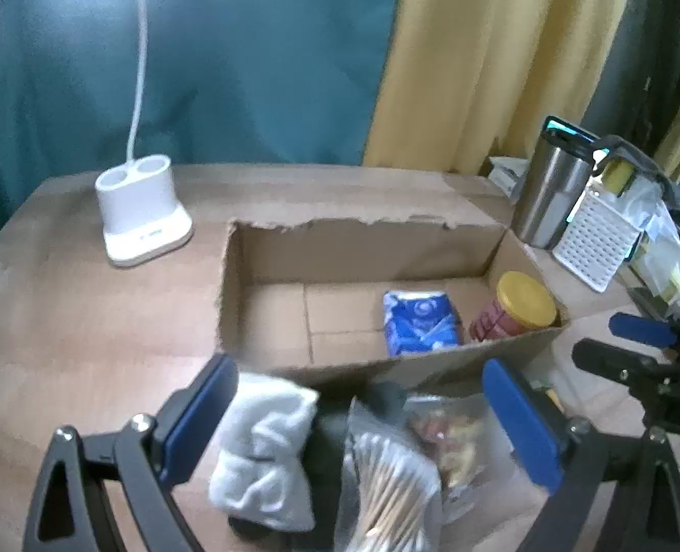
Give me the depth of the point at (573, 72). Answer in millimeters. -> 359 mm
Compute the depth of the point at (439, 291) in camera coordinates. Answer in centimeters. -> 29.4 cm
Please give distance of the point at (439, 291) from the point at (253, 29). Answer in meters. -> 0.393 m
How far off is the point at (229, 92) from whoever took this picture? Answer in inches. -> 14.4 in
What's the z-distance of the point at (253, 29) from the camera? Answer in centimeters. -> 30.1 cm
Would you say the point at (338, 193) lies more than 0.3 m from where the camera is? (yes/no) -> yes
